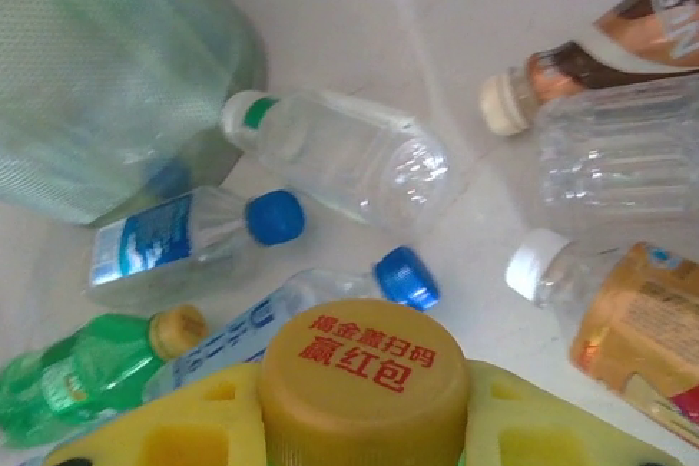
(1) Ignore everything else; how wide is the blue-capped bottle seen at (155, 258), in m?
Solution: Looks like 0.057 m.
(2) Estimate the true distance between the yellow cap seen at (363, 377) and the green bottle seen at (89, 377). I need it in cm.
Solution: Somewhere around 29.9 cm.
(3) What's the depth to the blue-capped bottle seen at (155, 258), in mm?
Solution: 333 mm.
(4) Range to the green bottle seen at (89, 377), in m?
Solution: That's 0.321 m.
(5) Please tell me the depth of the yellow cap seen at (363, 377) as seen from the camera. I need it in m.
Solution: Roughly 0.077 m.
